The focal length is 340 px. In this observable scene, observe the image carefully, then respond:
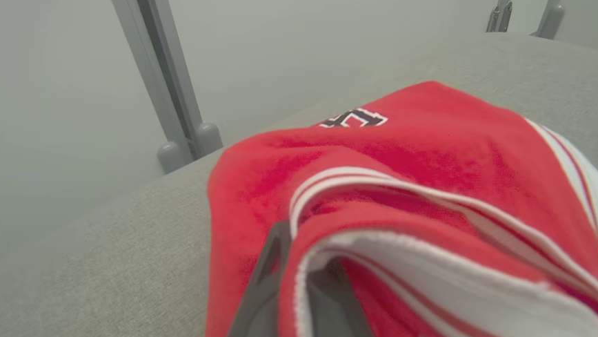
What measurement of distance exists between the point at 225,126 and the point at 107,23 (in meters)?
0.232

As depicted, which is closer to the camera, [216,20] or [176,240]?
[176,240]

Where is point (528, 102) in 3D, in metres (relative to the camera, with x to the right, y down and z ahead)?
(0.243, -0.070, 0.357)

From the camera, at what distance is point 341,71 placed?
735 mm

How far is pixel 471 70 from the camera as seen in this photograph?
43.9 cm

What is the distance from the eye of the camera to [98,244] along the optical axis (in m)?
0.206

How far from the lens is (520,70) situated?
1.413 ft

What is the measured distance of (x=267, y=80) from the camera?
62.5 centimetres

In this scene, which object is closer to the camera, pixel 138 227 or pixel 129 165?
pixel 138 227

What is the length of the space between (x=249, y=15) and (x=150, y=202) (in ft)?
1.339

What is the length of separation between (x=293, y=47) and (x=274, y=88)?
0.257ft

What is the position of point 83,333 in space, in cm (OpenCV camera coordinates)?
(-10.5, 8.0, 15.5)

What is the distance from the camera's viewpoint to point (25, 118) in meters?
0.405

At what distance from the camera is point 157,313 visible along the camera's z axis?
0.534ft

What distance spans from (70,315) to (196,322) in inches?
2.67

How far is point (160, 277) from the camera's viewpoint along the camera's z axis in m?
0.181
